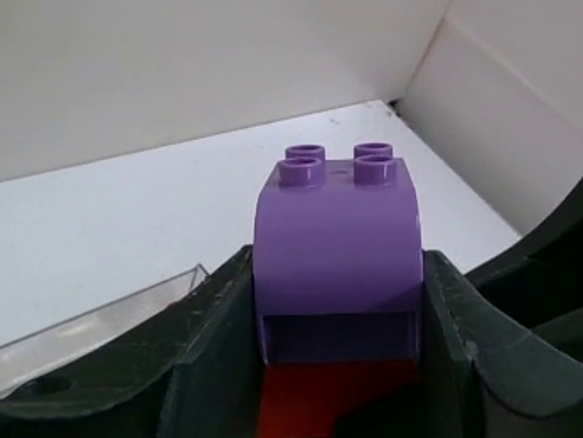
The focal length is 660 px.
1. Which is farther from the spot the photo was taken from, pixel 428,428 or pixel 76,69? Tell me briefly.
Looks like pixel 76,69.
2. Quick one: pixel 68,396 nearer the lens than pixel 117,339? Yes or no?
Yes
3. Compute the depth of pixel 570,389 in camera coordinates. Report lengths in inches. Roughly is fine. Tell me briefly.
3 inches.
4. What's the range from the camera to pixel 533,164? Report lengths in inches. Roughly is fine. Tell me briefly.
I'd estimate 33 inches.
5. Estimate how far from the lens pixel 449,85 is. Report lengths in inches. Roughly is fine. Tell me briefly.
The camera is 36 inches from pixel 449,85.
